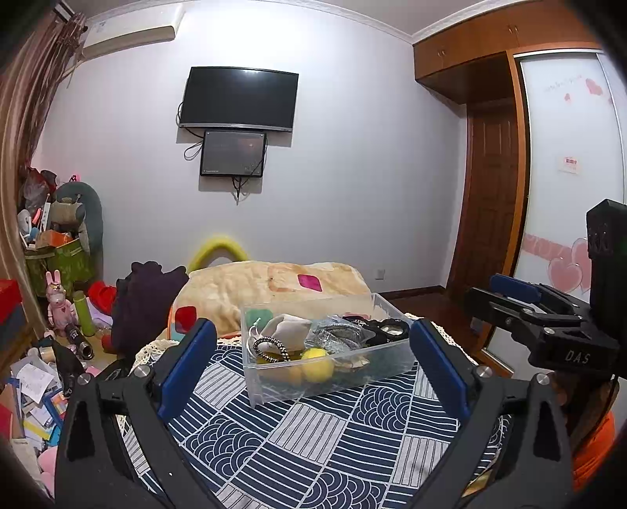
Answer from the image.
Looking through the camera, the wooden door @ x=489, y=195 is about 1.71 m away.
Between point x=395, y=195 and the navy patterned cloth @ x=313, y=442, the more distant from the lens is point x=395, y=195.
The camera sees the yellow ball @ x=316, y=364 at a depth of 0.26 m.
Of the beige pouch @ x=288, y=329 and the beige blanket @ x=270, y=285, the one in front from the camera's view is the beige pouch.
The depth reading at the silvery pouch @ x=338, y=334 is 0.32 m.
